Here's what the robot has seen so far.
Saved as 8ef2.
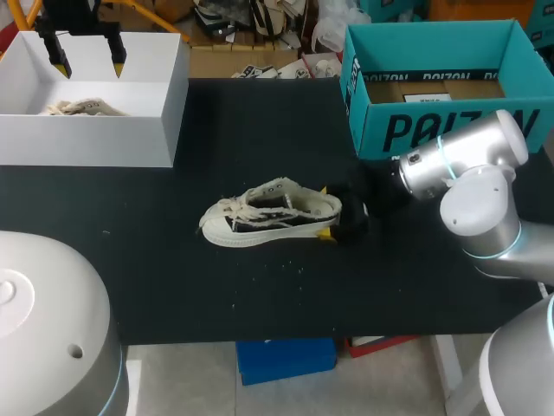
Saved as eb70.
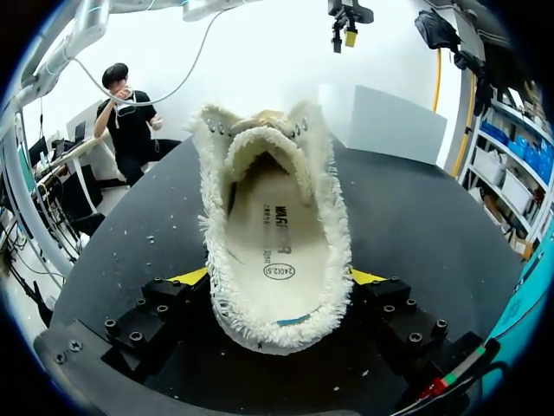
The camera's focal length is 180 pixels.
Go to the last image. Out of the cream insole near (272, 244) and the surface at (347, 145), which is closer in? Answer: cream insole near (272, 244)
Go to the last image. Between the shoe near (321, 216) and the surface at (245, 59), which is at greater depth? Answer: surface at (245, 59)
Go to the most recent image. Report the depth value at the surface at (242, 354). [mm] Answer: 74
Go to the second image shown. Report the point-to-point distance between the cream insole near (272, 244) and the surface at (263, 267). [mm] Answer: 18
